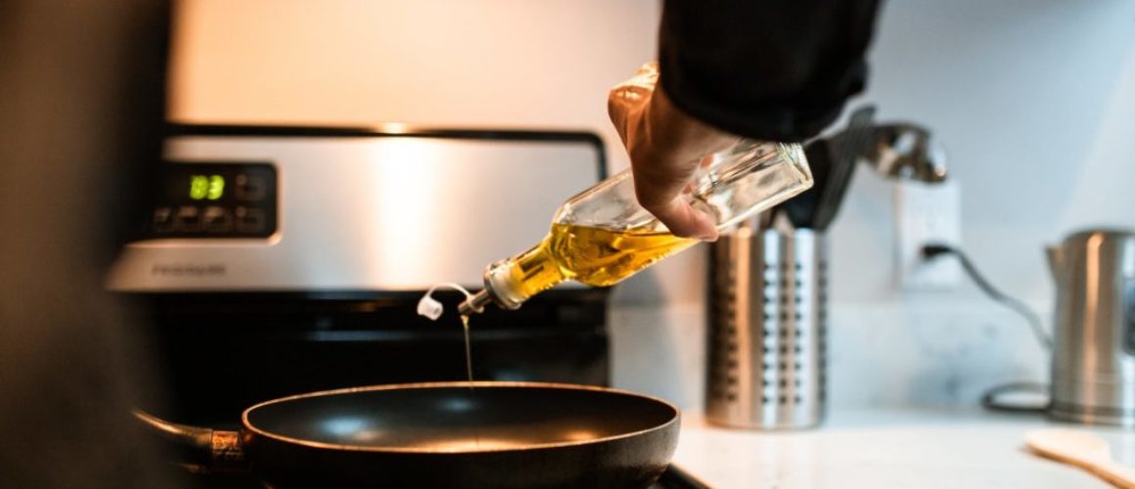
The real-world width of the metal utensil holder is close to 0.098 metres.
Out of the black non-stick pan interior and the olive oil in bottle seen at (629, 227), the one that is bigger in person is the black non-stick pan interior.
The estimate for the length of the metal utensil holder is 0.173 metres.
